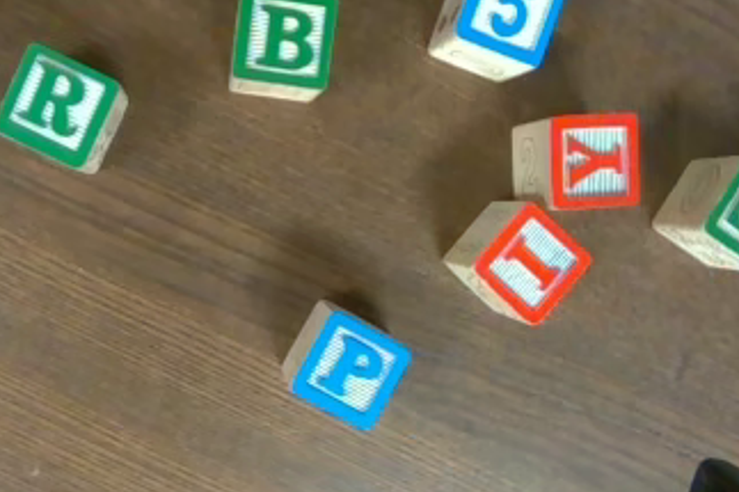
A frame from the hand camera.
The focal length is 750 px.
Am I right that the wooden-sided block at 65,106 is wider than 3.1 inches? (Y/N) N
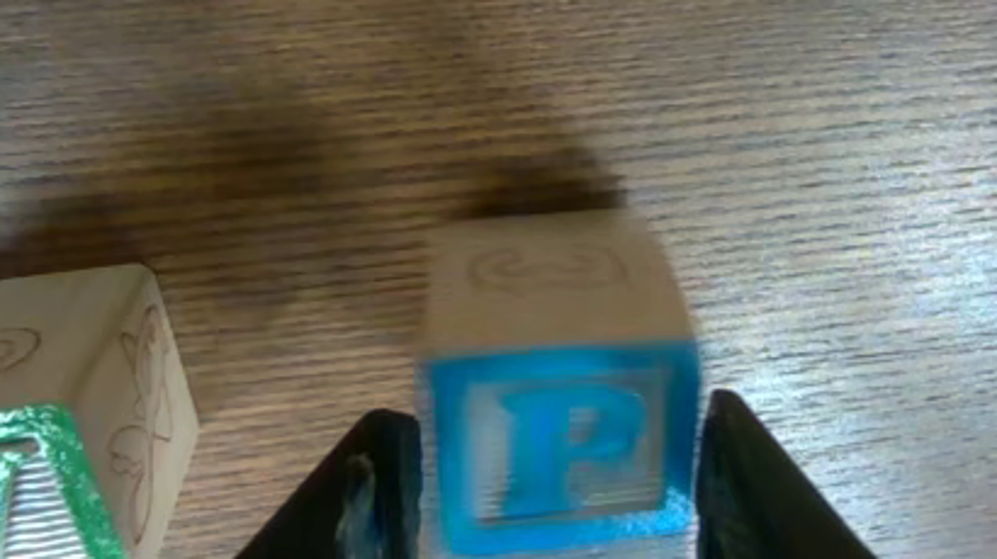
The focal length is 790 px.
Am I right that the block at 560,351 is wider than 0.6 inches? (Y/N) Y
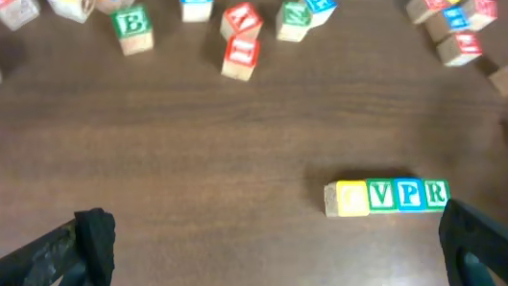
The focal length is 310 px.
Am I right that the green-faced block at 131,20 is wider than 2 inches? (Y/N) N
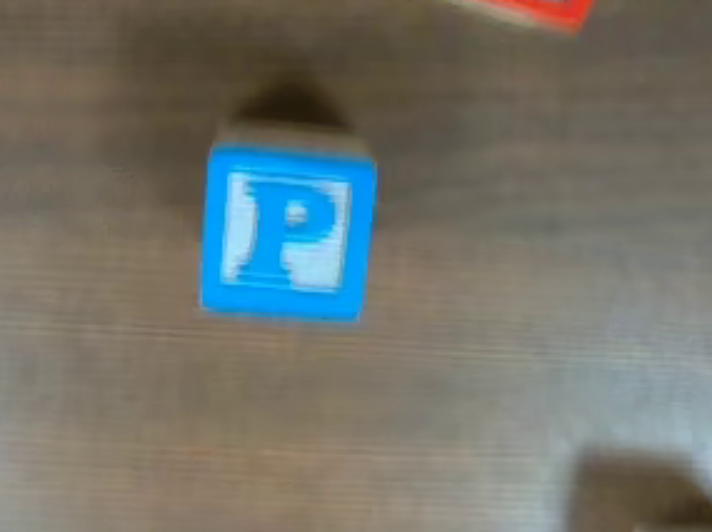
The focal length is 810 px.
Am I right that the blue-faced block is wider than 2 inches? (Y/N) N
